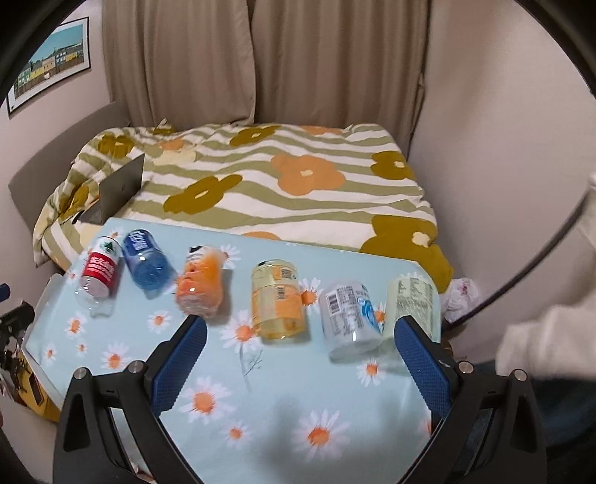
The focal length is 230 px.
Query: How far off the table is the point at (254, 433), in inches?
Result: 0.0 in
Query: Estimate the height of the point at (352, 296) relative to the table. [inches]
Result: 2.4 in
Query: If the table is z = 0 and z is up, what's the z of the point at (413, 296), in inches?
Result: 2.4 in
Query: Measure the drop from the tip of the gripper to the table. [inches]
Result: 5.9 in
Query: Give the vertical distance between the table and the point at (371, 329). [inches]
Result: 2.2 in
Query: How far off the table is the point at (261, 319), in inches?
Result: 2.0 in
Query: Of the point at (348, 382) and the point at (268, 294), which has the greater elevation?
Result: the point at (268, 294)
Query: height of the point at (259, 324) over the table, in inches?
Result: 1.8 in
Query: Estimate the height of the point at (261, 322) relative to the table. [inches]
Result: 2.0 in
